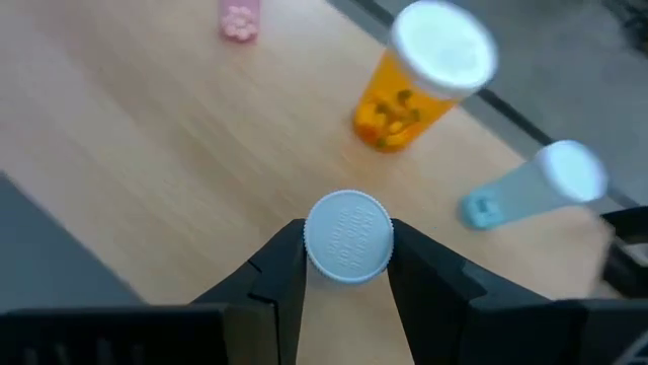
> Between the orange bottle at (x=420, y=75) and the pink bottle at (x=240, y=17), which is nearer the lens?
orange bottle
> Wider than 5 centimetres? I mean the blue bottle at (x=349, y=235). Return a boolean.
False
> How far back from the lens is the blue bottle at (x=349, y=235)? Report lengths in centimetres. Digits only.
9.4
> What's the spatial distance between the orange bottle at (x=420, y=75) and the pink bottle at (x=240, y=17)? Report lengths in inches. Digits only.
4.9
